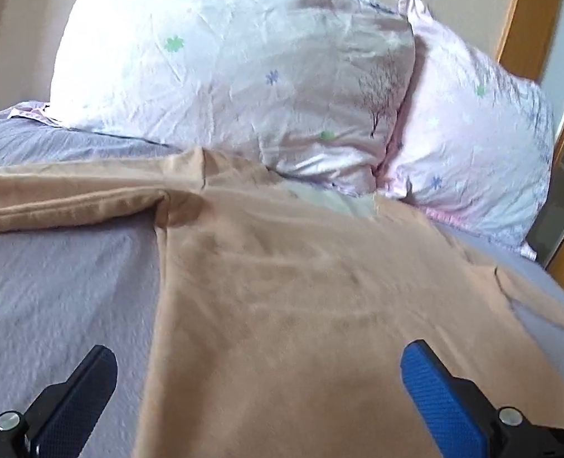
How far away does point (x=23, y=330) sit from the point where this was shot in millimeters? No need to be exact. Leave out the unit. 143
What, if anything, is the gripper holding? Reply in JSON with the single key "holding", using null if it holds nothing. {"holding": null}
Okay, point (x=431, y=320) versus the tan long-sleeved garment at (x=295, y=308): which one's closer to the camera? tan long-sleeved garment at (x=295, y=308)
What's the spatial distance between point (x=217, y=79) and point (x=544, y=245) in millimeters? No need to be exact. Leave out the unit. 1924
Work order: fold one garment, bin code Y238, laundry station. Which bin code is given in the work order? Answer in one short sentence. The bin code is Y238.
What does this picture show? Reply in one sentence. A tan long-sleeved garment is spread out on a grey surface in front of two white patterned pillows, with a gripper's two fingers visible at the bottom.
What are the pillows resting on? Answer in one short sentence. The pillows are resting on the grey fabric surface.
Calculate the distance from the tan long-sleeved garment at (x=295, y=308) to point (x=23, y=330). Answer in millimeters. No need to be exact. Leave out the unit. 181
